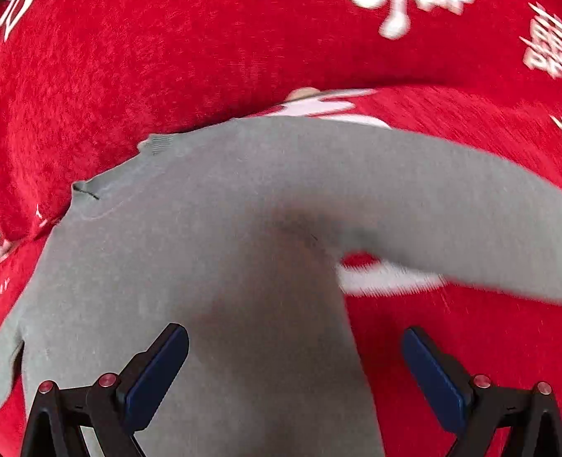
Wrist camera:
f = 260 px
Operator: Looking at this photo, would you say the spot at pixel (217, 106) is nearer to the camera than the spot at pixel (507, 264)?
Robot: Nope
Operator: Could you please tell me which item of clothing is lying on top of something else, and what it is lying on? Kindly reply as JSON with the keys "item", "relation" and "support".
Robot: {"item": "grey shirt", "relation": "on", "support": "red blanket"}
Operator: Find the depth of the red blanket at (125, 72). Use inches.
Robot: 7.4
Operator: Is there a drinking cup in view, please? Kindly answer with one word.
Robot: No
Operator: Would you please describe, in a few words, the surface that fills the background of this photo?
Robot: A fuzzy red blanket with white designs
